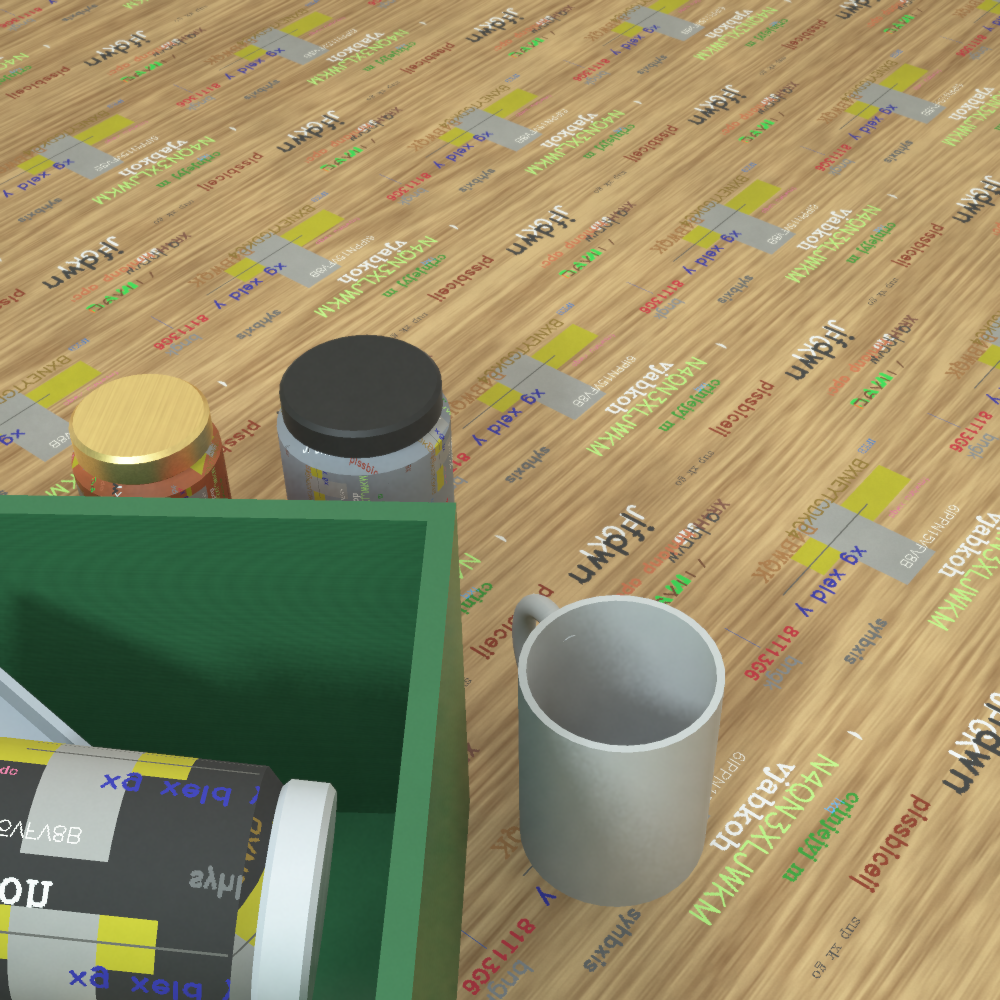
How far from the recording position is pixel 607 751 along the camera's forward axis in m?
0.548

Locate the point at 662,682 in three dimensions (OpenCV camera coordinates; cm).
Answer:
(6.5, 7.3, 62.4)

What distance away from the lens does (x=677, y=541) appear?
76.3 cm

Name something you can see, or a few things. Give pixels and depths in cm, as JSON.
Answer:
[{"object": "mug", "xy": [624, 696], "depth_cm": 63.9}]

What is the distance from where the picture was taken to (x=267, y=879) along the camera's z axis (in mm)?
412

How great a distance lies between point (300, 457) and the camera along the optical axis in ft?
2.155

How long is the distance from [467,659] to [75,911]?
32.1 cm

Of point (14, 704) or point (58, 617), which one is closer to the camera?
point (14, 704)

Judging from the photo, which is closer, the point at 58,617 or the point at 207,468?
the point at 58,617

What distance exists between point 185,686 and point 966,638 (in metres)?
0.353

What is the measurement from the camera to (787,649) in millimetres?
711

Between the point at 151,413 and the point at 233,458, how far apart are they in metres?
0.176

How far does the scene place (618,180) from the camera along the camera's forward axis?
100.5 centimetres

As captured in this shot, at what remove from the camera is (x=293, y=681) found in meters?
0.589

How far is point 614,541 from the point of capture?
2.504 feet

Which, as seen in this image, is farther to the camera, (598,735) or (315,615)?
(598,735)

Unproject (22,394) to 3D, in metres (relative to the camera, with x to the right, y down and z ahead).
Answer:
(-0.260, -0.058, 0.854)

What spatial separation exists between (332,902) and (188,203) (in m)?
0.530
